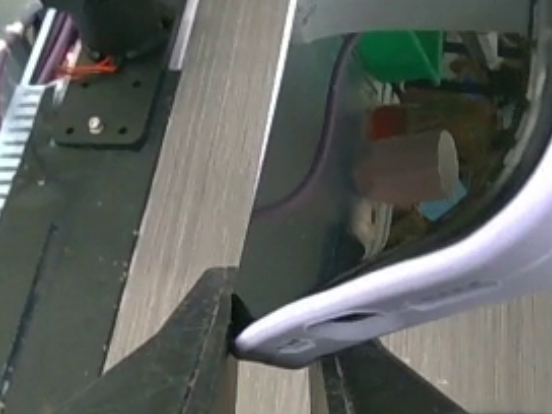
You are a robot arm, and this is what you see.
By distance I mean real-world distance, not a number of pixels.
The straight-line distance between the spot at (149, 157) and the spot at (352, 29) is 0.403 metres.
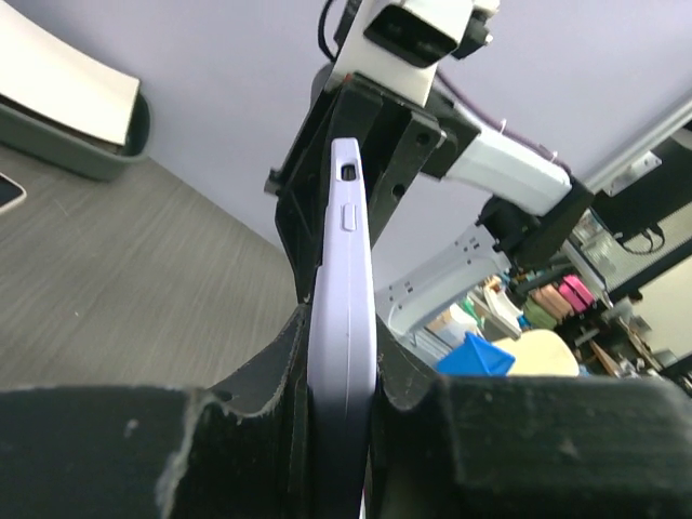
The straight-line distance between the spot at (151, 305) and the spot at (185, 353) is 0.076 metres.
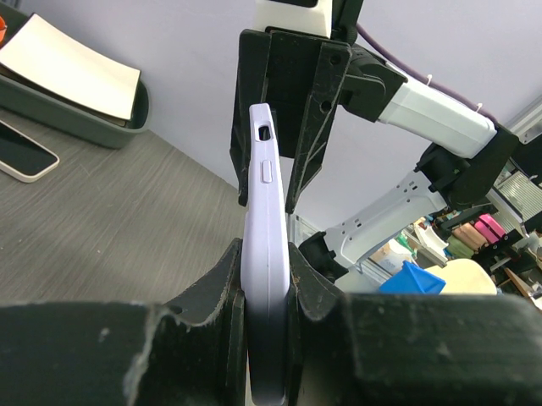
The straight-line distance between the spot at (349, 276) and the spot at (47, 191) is 0.699 metres.
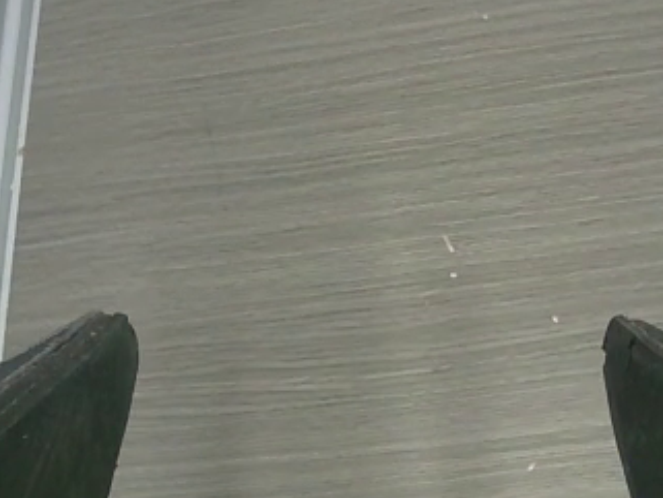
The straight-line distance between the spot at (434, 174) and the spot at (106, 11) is 0.240 metres.
